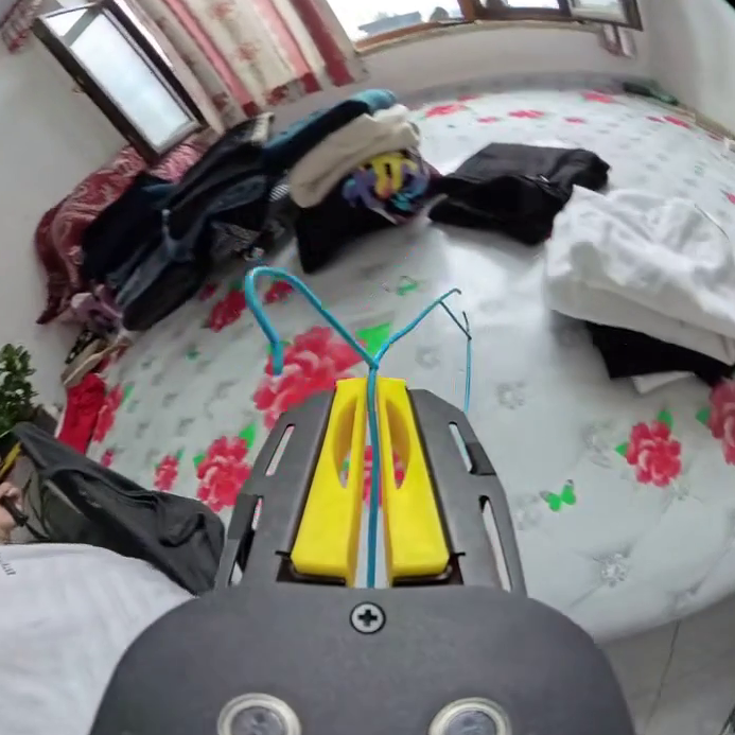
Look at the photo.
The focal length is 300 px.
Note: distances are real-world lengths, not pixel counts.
A straight line from point column 301, row 191 to point column 505, row 286 would be 0.425 m long.
Given point column 119, row 263 and point column 301, row 191, the farther one from the lens is point column 119, row 263.
The camera is separated from point column 505, row 286 by 0.407 m.
Point column 599, row 470 is at a depth of 0.243 m.
Seen from the camera, point column 515, row 215 lies at a depth of 0.420 m.
Depth-wise, of point column 100, row 299 and point column 476, row 395, the nearer is point column 476, row 395.
